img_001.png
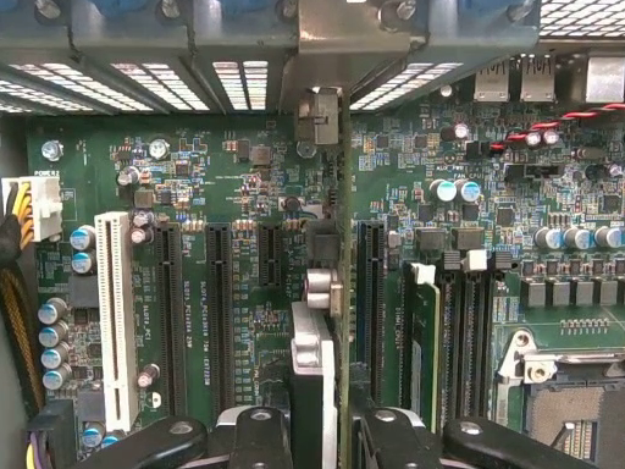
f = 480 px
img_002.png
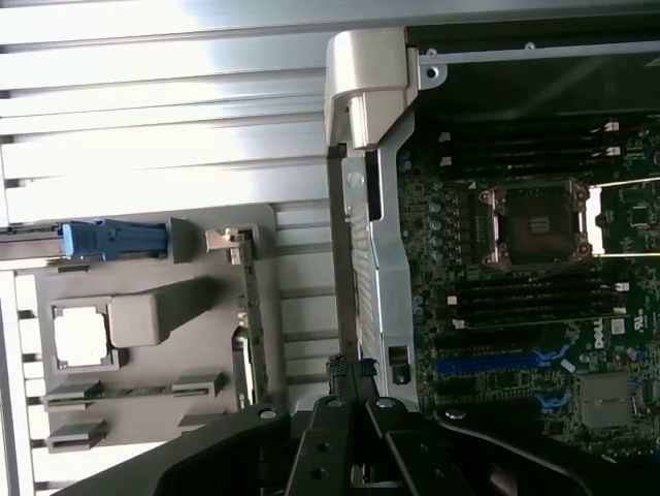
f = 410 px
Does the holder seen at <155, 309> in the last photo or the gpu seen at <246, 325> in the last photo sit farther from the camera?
The gpu.
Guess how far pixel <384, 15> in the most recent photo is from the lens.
361 mm.
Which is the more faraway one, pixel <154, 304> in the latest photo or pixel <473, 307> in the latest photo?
Pixel <473, 307> in the latest photo.
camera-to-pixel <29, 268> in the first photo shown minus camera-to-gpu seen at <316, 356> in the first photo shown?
64 mm.
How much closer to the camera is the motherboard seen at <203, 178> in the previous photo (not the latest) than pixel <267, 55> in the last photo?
171 mm.
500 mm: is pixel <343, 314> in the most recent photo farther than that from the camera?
No.
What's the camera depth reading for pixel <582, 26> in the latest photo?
201 mm.
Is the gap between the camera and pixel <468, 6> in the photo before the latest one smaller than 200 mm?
Yes.
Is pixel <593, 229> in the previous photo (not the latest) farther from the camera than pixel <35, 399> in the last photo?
No.
